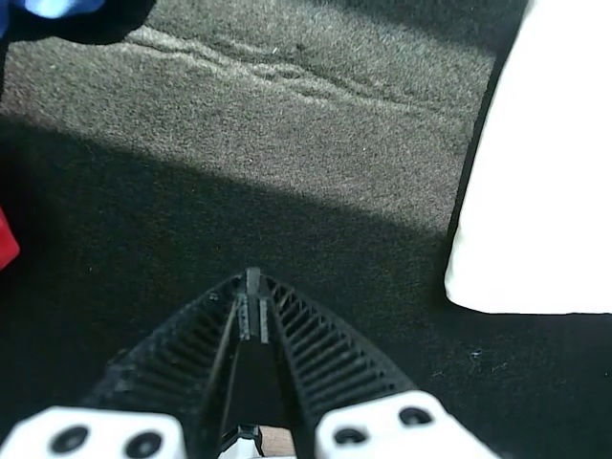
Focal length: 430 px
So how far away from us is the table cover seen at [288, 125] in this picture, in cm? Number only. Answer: 20.1
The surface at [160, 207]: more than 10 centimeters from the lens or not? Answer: yes
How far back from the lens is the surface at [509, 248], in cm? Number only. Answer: 21.6
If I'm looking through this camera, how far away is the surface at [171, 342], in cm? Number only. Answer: 10.0
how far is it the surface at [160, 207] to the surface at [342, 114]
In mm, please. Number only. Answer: 98
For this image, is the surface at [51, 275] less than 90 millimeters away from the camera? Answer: no
